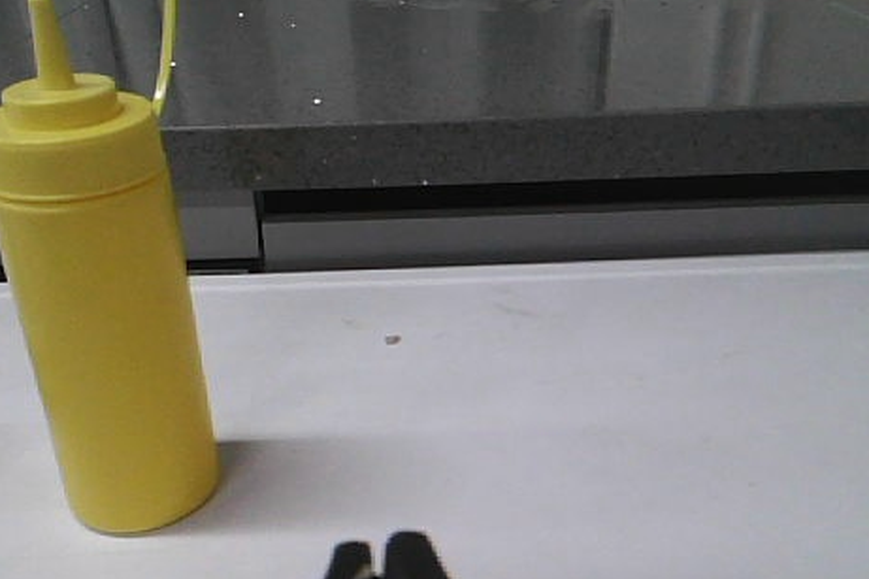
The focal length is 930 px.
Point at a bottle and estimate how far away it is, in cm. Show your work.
Pixel: (78, 191)
Endpoints: (9, 281), (179, 243)
Size in pixels = √((179 − 9)² + (281 − 243)²) = 174 px
Actual size ≈ 5.9 cm
Distance = focal length × actual size ÷ size in pixels = 930 × 5.9 ÷ 174 = 31.5 cm
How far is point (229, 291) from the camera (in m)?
0.569
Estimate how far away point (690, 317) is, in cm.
51.7
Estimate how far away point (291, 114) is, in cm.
56.0
